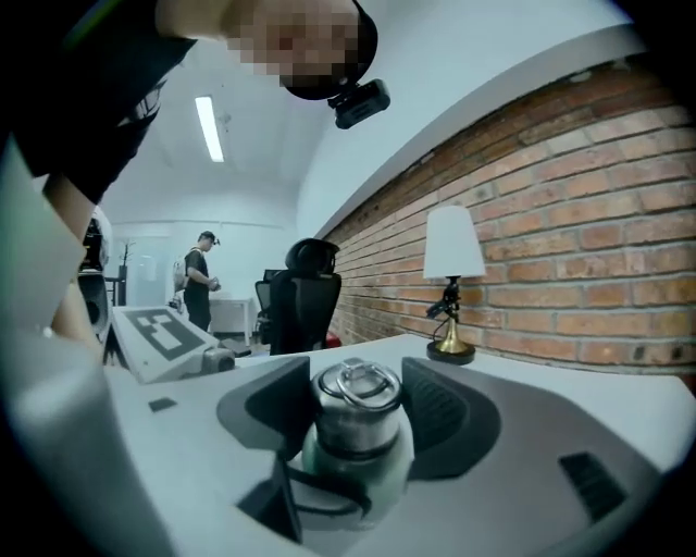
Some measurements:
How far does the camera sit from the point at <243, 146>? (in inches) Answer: Approximately 79.0 in
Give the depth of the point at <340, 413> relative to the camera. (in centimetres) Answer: Approximately 7.1 cm
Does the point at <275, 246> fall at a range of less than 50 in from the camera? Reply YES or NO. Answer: NO
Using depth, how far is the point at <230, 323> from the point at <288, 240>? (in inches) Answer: Approximately 75.5 in
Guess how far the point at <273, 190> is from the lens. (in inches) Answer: Approximately 119.3 in
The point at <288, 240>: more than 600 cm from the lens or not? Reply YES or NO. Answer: NO
